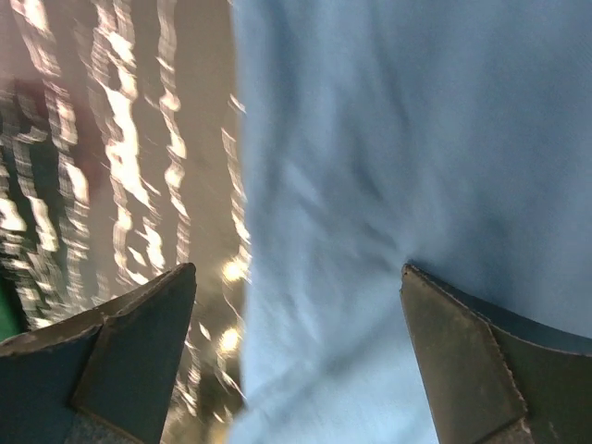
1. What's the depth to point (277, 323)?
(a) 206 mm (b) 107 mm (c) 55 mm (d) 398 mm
(a) 206 mm
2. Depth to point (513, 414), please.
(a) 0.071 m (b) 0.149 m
(a) 0.071 m
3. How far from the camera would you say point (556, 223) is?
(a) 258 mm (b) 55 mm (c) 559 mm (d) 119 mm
(d) 119 mm
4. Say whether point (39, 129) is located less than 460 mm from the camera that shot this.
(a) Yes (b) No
(a) Yes
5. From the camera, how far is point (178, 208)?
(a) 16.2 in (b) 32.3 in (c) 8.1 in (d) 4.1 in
(c) 8.1 in
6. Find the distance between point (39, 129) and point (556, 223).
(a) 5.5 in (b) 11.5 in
(b) 11.5 in
